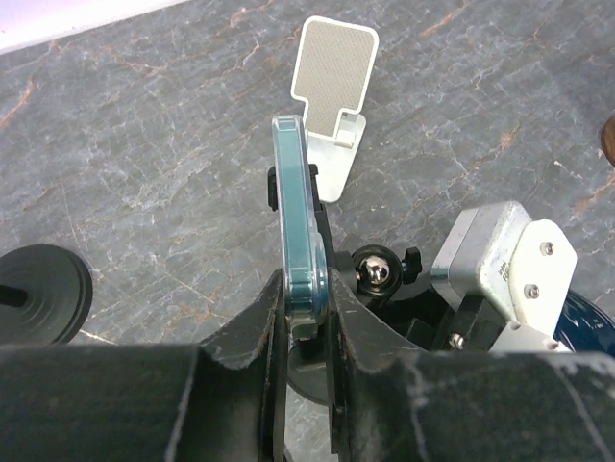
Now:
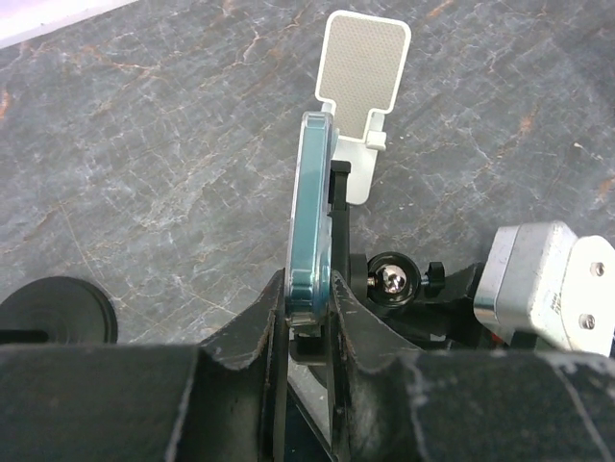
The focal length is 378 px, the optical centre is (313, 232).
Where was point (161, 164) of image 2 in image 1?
[155, 152]
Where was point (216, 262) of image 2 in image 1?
[191, 245]
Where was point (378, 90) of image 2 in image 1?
[347, 91]
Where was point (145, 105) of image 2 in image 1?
[148, 100]
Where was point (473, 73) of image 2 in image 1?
[458, 89]
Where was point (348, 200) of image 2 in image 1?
[321, 198]
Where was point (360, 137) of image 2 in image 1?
[331, 134]
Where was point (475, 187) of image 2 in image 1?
[448, 195]
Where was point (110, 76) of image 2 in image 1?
[121, 73]
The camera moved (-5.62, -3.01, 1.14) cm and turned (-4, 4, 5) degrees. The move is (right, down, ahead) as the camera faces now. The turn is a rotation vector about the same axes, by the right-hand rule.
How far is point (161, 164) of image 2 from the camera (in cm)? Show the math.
In image 1: (155, 152)
Lens distortion: small
With the camera's turn undone = (155, 152) rotated by (4, -4, -5) degrees = (112, 137)
Parallax in x = 112 − 161 = -49 px
Pixels from centre = 112 − 313 = -201 px
Depth = (focal length × move right − pixels from centre × move ahead) / parallax = (378 × (-5.62) − (-201) × 1.14) / (-49) = (-2124.36 − (-229.14)) / (-49) = -1895.22 / (-49) = 38.7 cm
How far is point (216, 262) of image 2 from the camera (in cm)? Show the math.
In image 1: (191, 245)
Lens distortion: small
With the camera's turn undone = (191, 245) rotated by (4, -4, -5) degrees = (162, 231)
Parallax in x = 162 − 216 = -54 px
Pixels from centre = 162 − 313 = -151 px
Depth = (focal length × move right − pixels from centre × move ahead) / parallax = (378 × (-5.62) − (-151) × 1.14) / (-54) = (-2124.36 − (-172.14)) / (-54) = -1952.22 / (-54) = 36.2 cm
